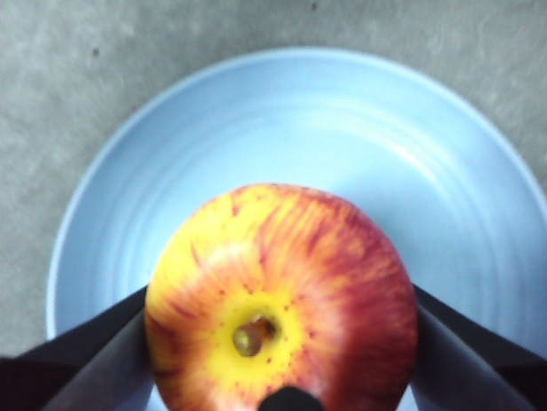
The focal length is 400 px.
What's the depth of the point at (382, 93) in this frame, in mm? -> 178 mm.
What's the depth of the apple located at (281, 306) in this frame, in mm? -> 86 mm.
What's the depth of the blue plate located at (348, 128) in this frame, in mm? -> 192 mm.
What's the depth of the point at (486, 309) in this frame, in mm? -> 164 mm.
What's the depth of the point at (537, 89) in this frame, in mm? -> 189 mm.
